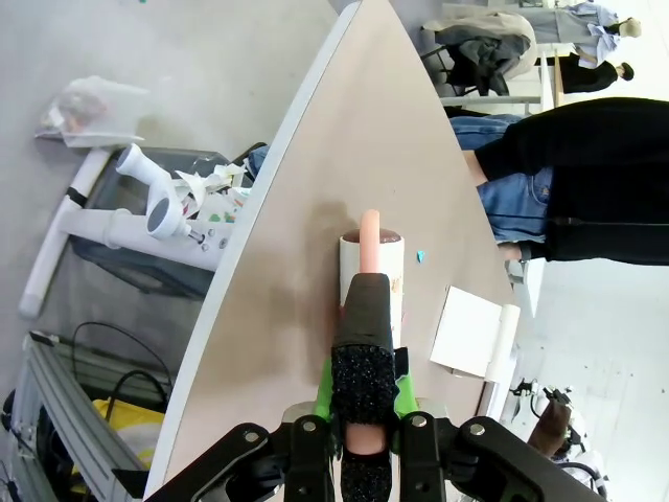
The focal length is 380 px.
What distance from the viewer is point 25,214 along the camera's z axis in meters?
0.668

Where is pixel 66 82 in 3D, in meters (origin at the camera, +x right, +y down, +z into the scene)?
(-0.653, -0.426, 0.691)

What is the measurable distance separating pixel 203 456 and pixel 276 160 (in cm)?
17.4

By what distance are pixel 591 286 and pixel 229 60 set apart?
13.022ft

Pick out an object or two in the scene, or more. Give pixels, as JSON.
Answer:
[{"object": "roller", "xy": [371, 267]}]

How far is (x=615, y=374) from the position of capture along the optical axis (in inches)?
114.61

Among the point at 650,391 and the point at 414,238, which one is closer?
the point at 414,238

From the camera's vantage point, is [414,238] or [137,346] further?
[137,346]

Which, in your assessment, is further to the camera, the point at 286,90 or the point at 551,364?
the point at 551,364

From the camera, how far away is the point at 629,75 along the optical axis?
2726 mm

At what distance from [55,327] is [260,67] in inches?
40.26

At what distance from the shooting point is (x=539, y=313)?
362.8 centimetres

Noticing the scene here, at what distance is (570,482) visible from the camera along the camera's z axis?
65 millimetres

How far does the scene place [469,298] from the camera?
0.482 meters

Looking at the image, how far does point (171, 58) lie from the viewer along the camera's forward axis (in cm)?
91.0

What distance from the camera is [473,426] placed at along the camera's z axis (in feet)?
0.312

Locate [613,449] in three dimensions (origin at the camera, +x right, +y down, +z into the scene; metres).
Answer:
(2.697, 1.857, 2.607)

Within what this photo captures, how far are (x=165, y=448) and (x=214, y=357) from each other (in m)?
0.060
